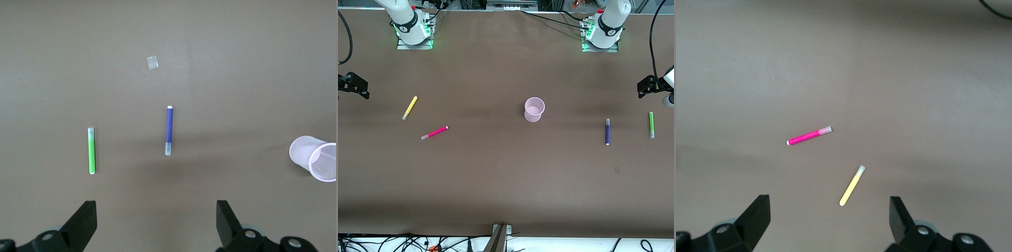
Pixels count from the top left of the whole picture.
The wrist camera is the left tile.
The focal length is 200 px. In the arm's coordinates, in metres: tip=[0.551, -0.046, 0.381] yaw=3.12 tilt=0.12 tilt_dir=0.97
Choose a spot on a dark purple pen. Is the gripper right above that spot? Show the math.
Dark purple pen: at (168, 130)
Spot straight below the gripper: (174, 124)
Gap right in the picture ≈ -0.019 m
Gap up in the picture ≈ -0.016 m
Picture right, in the arm's axes = (cos(yaw), sin(yaw)) = (cos(3.12), sin(3.12)) = (-1.000, 0.022)
Picture up, in the arm's axes = (-sin(yaw), cos(yaw)) = (-0.022, -1.000)
Move = gap right × picture right + gap up × picture up = -0.019 × (-1.000, 0.022) + (-0.016) × (-0.022, -1.000) = (0.019, 0.016) m
Goal = tip + move = (0.551, -0.046) + (0.019, 0.016) = (0.570, -0.030) m
Length of the move = √(0.019² + 0.016²) = 0.025 m
Lined up (within 0.02 m)? 0.025 ≥ 0.02, so no
